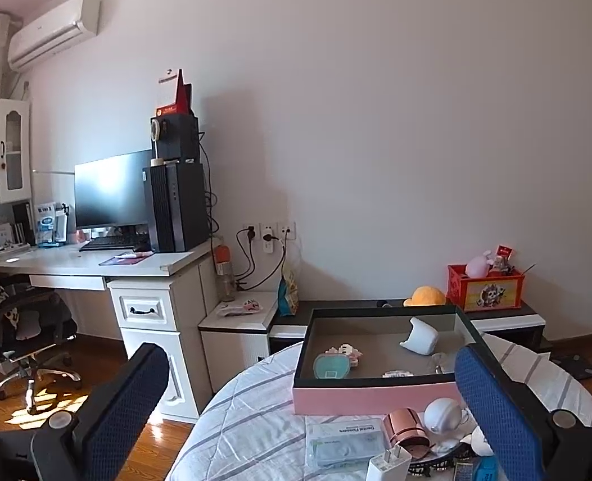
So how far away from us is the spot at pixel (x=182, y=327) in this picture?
4.2 feet
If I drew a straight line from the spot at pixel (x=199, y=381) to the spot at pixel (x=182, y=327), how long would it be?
0.9 feet
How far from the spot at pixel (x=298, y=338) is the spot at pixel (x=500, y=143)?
4.3 feet
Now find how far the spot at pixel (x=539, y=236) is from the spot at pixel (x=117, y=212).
7.2 feet
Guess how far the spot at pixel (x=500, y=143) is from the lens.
4.7 feet
